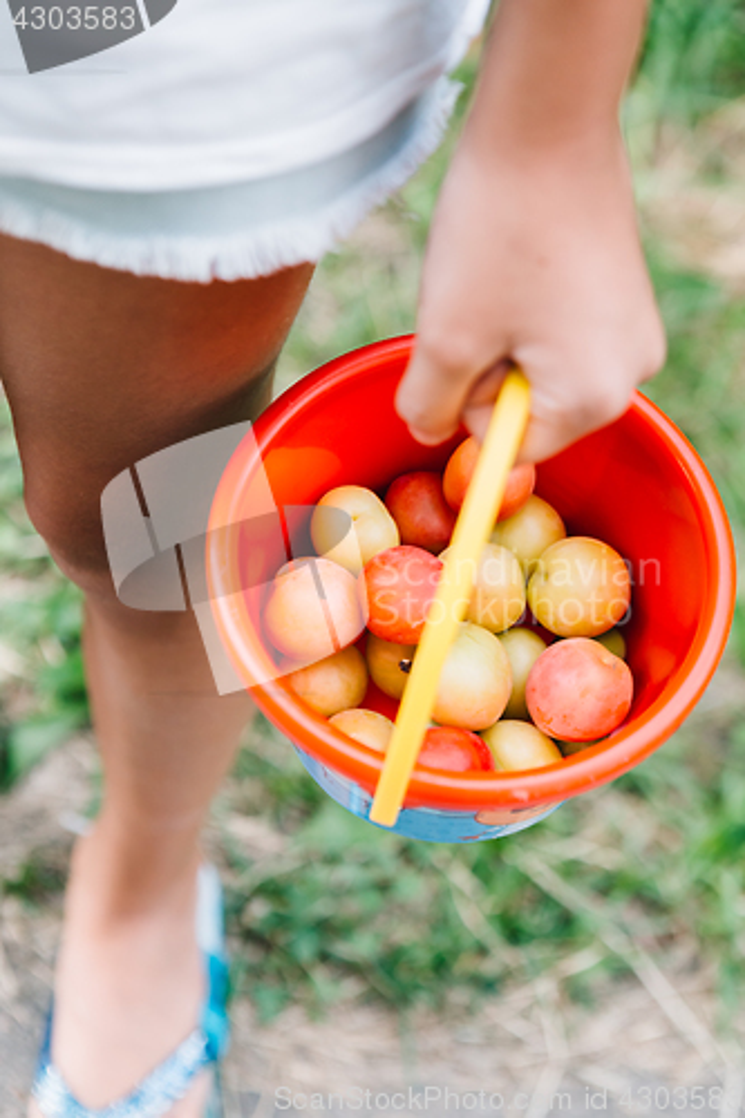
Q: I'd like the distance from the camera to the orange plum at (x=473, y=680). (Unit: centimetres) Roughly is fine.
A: 49 centimetres.
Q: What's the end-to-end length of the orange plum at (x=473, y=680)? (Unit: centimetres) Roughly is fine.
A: 3 centimetres.
